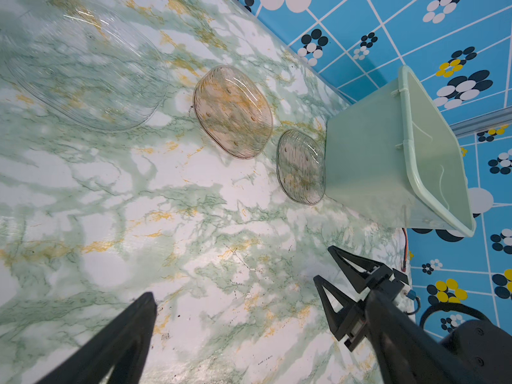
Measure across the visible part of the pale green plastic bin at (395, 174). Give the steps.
True span ≈ 33.0 cm
Edge pixels: (351, 106), (433, 228)
Span in pixels = √((433 − 351)² + (228 − 106)²) = 147 px
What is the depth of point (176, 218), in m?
0.294
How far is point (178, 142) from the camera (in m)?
0.317
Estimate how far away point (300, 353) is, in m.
0.378
